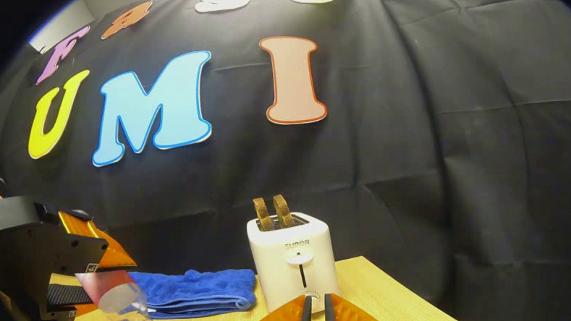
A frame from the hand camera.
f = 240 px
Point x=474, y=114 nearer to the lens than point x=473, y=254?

no

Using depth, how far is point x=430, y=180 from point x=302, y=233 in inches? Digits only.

14.3

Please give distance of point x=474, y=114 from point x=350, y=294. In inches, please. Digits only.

19.8

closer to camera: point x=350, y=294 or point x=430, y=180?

point x=350, y=294

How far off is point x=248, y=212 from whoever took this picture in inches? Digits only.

20.6

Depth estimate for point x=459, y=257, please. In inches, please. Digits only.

14.2

